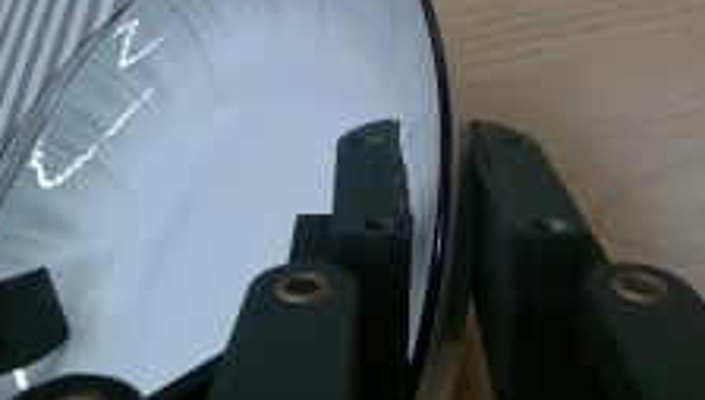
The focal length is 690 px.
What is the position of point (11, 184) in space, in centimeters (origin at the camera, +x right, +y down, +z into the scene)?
(-10.7, -0.5, 21.9)

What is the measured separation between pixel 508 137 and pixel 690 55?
0.067 meters

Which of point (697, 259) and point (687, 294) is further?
point (697, 259)

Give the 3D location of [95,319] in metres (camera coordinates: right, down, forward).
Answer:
(-0.075, 0.035, 0.208)

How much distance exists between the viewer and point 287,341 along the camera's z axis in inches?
2.51

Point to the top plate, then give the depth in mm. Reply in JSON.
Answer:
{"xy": [231, 105], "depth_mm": 199}

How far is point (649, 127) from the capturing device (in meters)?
0.143

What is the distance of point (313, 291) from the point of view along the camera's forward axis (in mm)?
74

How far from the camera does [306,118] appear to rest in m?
0.178

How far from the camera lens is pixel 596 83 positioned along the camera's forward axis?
0.505 ft

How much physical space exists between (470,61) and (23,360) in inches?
5.64

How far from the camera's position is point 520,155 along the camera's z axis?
94 mm

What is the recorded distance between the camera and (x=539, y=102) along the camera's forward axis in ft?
0.528

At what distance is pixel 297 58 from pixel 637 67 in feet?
0.279

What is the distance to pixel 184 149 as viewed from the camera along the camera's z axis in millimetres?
210

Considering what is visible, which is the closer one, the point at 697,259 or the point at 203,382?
the point at 203,382

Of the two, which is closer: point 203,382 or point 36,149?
point 203,382

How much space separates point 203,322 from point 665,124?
0.404ft
